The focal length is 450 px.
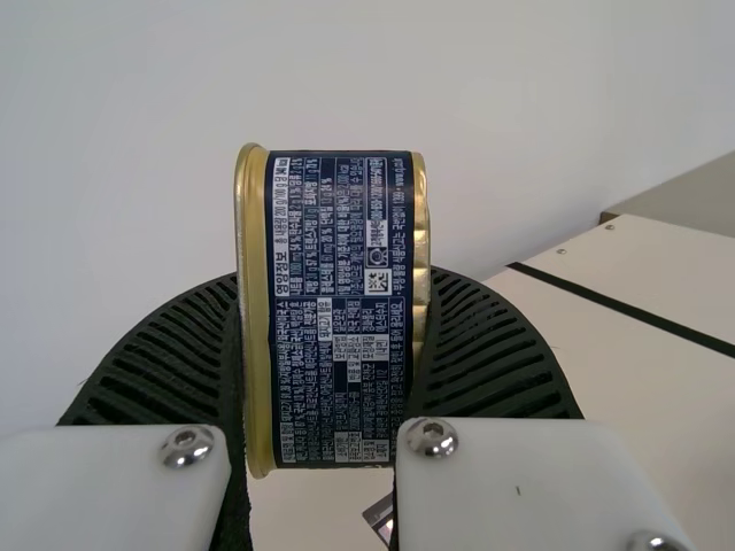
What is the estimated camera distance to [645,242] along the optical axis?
0.707m

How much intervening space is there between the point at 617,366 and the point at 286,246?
49.6cm

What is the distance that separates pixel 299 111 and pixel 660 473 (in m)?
0.487

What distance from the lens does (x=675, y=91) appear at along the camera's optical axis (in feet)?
2.725

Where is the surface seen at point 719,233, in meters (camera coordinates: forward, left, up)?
(0.708, -0.562, 0.056)

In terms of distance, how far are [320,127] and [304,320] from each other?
1.434 ft

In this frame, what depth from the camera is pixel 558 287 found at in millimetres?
631

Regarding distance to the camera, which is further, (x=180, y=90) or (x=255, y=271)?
(x=180, y=90)

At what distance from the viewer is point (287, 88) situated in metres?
0.473

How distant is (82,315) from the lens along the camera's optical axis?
0.427 metres

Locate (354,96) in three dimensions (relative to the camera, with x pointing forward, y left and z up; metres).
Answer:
(0.514, 0.015, 0.197)

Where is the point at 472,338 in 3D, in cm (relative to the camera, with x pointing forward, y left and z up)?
(10.1, -2.4, -1.6)

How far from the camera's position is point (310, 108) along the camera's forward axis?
0.493 meters

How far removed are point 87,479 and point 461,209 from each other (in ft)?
2.060

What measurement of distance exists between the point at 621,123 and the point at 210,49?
0.694 metres

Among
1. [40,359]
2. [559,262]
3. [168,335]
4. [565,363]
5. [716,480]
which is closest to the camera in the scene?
[168,335]

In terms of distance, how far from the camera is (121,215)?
1.392ft

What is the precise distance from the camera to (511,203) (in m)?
0.702

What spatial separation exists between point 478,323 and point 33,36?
42.8 centimetres

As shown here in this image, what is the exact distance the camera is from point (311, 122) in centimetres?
49.9

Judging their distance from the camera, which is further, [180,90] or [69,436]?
[180,90]

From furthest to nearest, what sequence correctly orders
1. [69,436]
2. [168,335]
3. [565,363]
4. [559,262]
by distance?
[559,262] → [565,363] → [168,335] → [69,436]

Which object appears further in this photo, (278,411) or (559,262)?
(559,262)
